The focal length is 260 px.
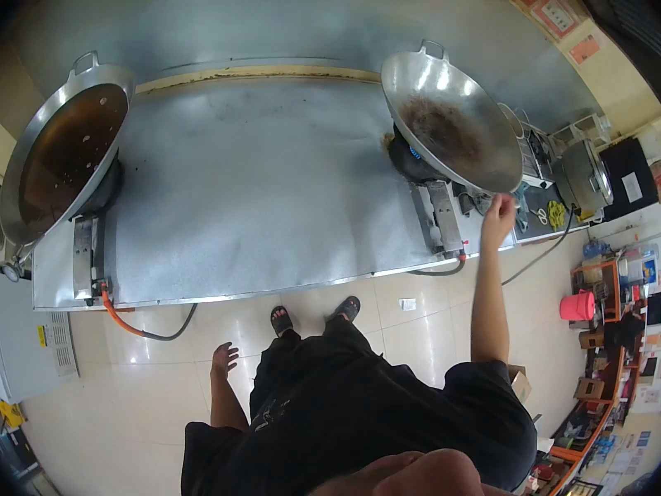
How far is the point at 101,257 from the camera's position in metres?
0.54

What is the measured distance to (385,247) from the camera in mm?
771

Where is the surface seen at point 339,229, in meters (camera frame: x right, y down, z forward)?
(0.028, -0.055, 0.755)

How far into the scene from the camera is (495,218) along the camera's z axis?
0.43m

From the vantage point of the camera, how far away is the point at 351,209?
0.79m

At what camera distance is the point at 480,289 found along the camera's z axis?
17.36 inches

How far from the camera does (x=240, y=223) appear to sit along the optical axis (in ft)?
2.28

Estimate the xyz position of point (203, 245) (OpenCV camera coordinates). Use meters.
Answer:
(-0.348, -0.007, 0.643)

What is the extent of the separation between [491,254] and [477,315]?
125 millimetres

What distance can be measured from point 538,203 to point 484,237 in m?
1.09

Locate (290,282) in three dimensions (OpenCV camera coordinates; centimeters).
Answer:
(-10.9, 9.2, 67.9)

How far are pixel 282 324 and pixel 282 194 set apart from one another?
2.816ft

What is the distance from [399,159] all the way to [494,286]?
597 mm

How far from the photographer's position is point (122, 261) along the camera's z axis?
564mm

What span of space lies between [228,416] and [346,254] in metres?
0.53

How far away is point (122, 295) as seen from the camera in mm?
542

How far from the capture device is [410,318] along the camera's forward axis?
5.508 feet

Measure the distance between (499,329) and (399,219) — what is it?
0.49 meters
